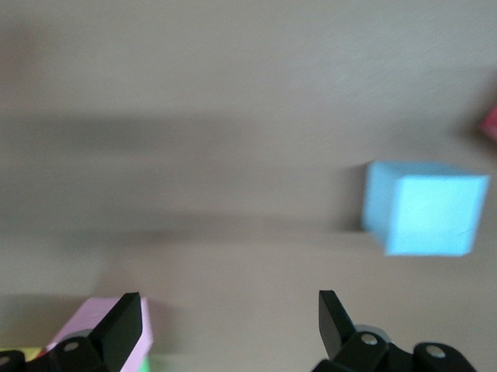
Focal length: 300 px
How far is the pink block located at (95, 308) beyond where the jaws currently end, along the gripper axis, in millimeters?
=> 125
Which way is the pink block located at (95, 308) from the fingertips, left or right, and how far, in millimeters?
=> left 141
how much up/down does the arm need to go, in the gripper's frame, to face the pink block located at (95, 308) straight on
Answer in millimeters.
=> down 75
To reach the light blue matte foam cube located at (423, 207), how far do I go left or right, up or down, forward or back, in millimeters?
=> right 137, up 39, forward 57
